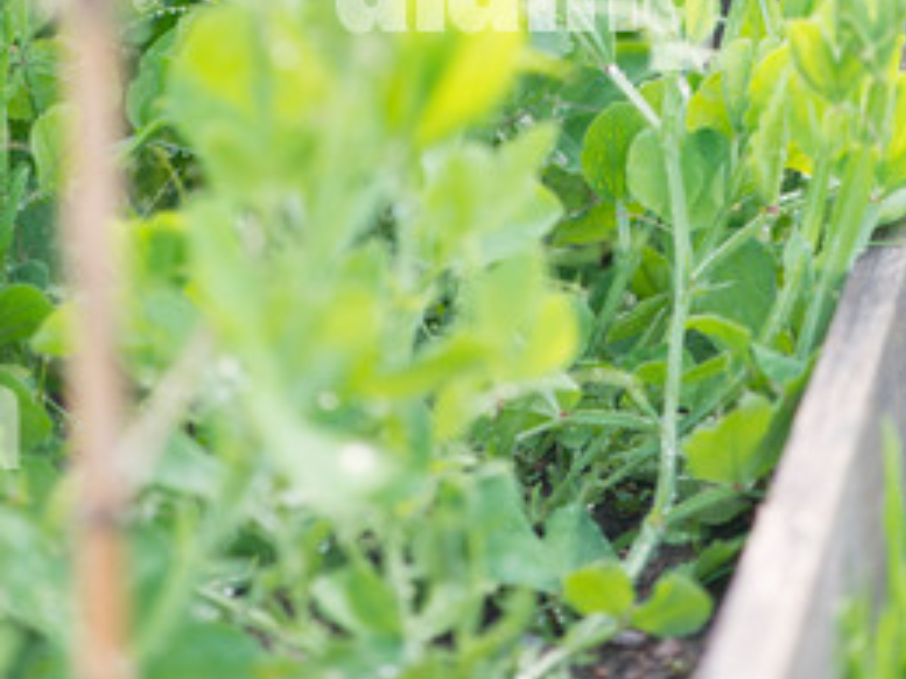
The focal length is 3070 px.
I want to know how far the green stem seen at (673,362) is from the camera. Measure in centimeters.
122.1
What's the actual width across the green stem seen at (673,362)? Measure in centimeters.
0.6
